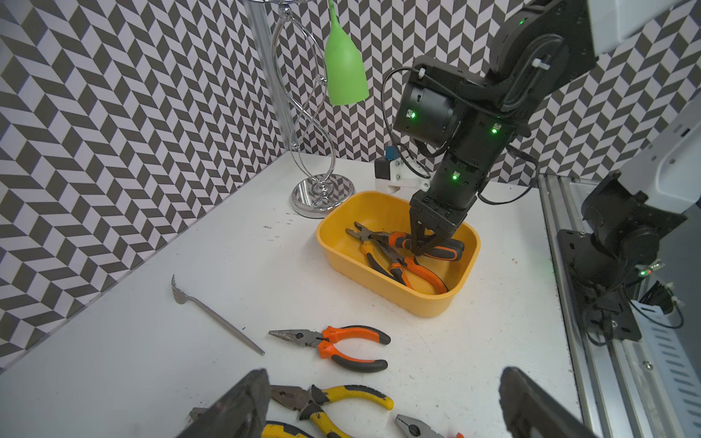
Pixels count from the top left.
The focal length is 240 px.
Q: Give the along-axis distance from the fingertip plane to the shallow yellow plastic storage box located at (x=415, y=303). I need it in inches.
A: Close to 7.7 inches.
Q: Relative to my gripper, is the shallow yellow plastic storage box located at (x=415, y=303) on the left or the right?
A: Looks like right.
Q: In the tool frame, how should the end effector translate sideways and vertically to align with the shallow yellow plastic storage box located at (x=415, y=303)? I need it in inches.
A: It's 2.3 inches to the right and 5.5 inches down.
